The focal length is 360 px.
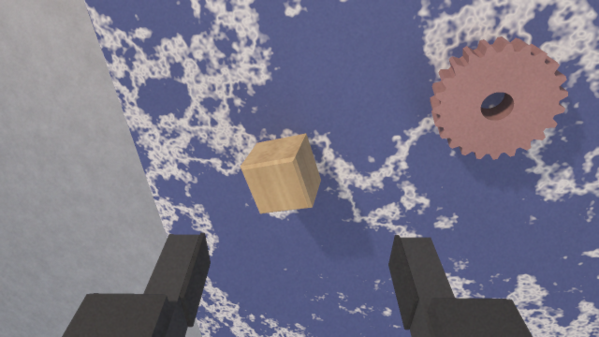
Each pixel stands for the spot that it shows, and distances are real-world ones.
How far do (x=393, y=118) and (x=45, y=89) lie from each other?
1.301 meters

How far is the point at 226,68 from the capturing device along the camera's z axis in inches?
5.93

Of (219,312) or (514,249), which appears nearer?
(514,249)

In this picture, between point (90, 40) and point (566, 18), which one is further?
point (90, 40)

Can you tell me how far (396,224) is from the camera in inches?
6.74

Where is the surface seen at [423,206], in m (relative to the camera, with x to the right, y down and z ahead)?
(0.056, 0.017, 0.163)

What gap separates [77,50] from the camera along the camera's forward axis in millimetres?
1028

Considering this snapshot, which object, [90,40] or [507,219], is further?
[90,40]

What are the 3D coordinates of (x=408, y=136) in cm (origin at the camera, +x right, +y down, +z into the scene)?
(4.5, -1.3, 14.8)

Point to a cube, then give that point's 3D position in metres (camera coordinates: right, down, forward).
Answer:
(282, 174), at (-0.007, 0.002, 0.142)

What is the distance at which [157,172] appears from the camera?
0.188 meters

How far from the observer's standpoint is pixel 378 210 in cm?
16.9

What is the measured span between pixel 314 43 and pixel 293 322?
0.169m

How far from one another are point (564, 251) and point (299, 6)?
15.4 cm

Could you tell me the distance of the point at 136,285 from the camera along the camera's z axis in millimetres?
1543

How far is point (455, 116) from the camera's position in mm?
128

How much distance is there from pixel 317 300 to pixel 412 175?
99mm

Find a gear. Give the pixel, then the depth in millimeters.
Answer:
(514, 110), 123 millimeters

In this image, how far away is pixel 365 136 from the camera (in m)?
0.152
